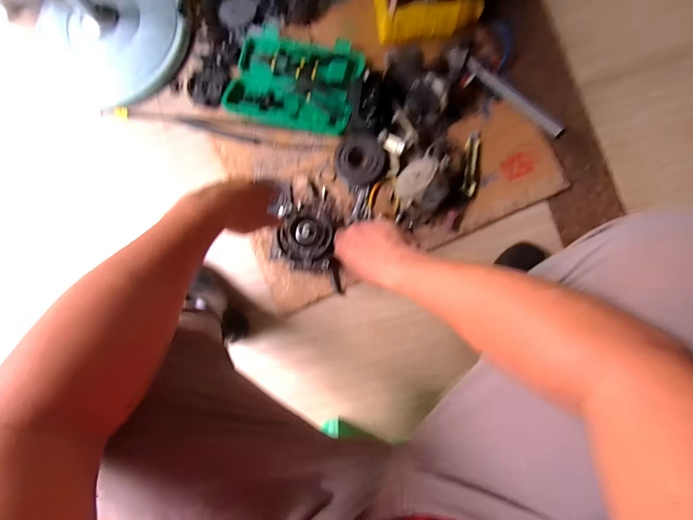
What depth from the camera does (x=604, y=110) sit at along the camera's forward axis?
0.81 metres

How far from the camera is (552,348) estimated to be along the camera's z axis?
9.45 inches

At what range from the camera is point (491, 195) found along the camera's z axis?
2.455 feet

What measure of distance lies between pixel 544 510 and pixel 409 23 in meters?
0.86

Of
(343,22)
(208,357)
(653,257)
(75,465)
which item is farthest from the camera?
(343,22)

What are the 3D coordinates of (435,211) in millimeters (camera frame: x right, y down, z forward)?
(196, -107, 745)

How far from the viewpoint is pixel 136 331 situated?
267 millimetres

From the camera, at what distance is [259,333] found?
0.77 m

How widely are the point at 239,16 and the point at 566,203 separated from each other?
902 mm

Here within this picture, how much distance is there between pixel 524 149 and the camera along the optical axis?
75.6 centimetres

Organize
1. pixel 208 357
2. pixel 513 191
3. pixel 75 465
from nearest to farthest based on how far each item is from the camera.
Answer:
1. pixel 75 465
2. pixel 208 357
3. pixel 513 191

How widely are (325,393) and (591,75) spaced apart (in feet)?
3.29

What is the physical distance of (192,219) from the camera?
0.33 m

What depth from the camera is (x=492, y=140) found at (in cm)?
76.3

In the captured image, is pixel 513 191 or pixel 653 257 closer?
pixel 653 257

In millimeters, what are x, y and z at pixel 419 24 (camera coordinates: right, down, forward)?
(161, -518, 744)

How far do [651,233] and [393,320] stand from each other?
0.54 meters

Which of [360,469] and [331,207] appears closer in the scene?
[360,469]

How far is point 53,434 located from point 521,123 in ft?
2.93

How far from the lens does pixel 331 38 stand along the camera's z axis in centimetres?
83.4

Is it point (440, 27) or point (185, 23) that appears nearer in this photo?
point (440, 27)

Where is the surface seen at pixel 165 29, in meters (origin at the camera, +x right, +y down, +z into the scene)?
(-0.459, -0.585, 0.861)

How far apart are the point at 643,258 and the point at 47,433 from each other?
432 mm
